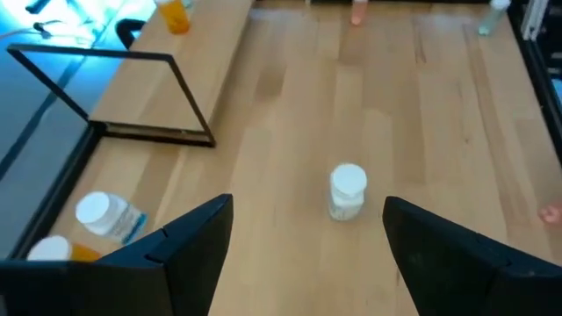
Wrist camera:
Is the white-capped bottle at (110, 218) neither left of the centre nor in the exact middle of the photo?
no
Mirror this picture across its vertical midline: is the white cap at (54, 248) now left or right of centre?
right
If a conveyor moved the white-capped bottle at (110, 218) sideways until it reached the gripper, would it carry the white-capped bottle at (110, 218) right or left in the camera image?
right
